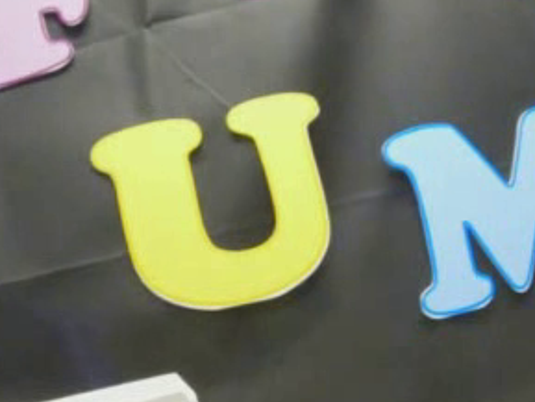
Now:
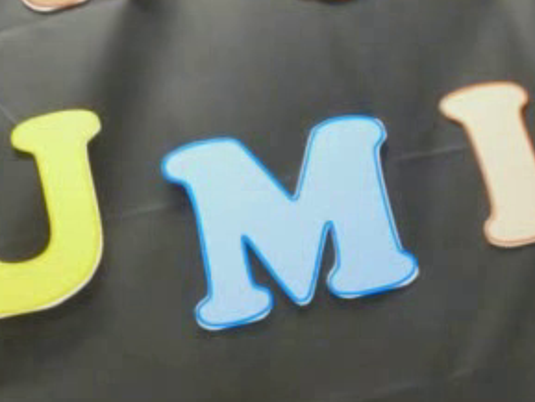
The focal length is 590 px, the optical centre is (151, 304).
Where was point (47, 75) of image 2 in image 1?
[253, 58]
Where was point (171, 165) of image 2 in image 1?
[391, 150]
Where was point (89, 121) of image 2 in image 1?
[308, 104]
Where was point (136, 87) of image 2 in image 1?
[344, 72]
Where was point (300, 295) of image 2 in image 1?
[519, 282]
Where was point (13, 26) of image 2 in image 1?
[210, 9]
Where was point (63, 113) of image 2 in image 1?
[281, 96]
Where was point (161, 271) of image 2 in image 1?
[383, 259]
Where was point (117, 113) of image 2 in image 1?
[331, 98]
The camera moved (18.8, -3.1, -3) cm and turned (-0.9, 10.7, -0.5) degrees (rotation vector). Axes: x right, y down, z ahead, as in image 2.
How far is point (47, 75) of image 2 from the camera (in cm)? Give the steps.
Match in image 1: (253, 58)
Lens distortion: too large to triangulate
Estimated depth ≈ 94.9 cm
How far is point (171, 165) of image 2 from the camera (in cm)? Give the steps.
Match in image 1: (391, 150)
Lens distortion: too large to triangulate
Estimated depth ≈ 93.4 cm
